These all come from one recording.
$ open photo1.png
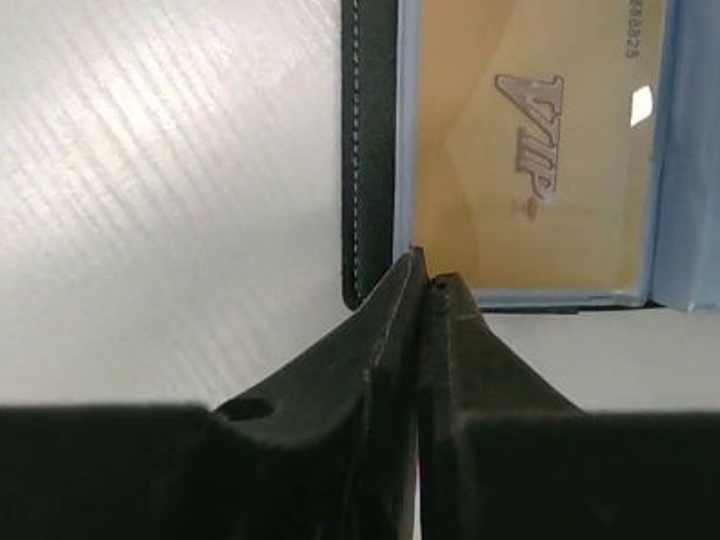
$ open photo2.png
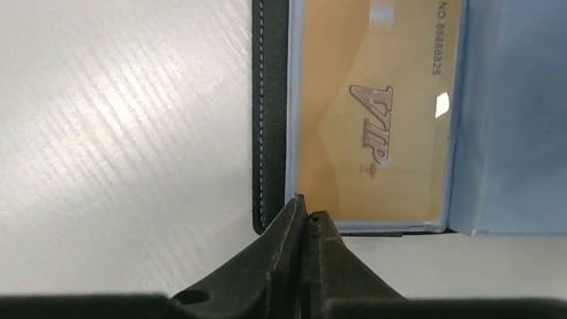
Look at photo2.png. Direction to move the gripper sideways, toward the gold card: right.
